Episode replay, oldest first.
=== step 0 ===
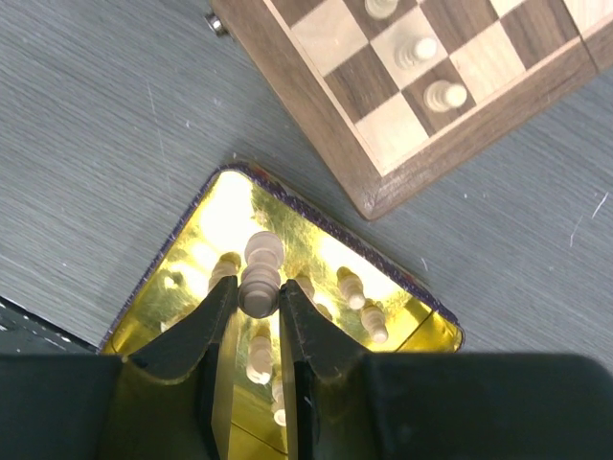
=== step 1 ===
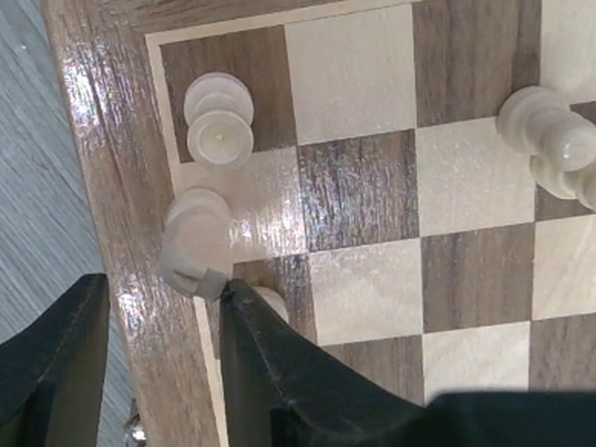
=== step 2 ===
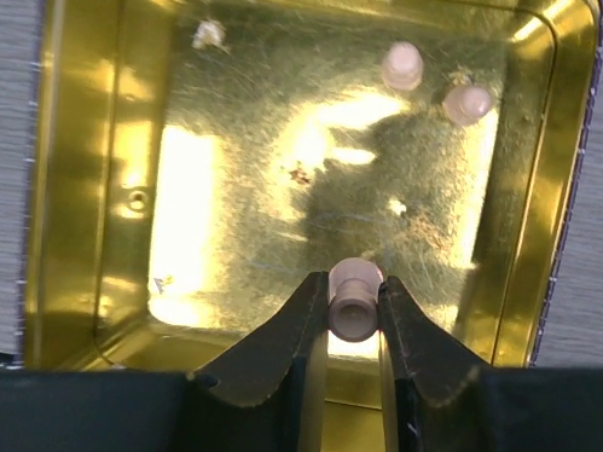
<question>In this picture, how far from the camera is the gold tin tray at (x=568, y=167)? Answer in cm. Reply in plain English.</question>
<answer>The scene depth at the gold tin tray at (x=568, y=167) is 15.7cm.</answer>
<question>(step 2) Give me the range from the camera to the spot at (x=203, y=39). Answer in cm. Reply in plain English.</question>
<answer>The z-distance from the camera to the spot at (x=203, y=39) is 21.1cm.</answer>
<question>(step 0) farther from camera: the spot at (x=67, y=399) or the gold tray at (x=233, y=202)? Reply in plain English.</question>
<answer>Of the spot at (x=67, y=399) and the gold tray at (x=233, y=202), the one with the larger depth is the gold tray at (x=233, y=202).</answer>
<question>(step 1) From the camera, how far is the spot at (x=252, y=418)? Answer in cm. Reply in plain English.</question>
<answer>From where the picture was taken, the spot at (x=252, y=418) is about 8.5cm away.</answer>
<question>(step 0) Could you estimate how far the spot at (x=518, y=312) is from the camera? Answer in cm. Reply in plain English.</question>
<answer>The spot at (x=518, y=312) lies at roughly 30.0cm from the camera.</answer>
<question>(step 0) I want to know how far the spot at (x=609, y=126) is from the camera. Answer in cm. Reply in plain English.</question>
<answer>The depth of the spot at (x=609, y=126) is 27.0cm.</answer>
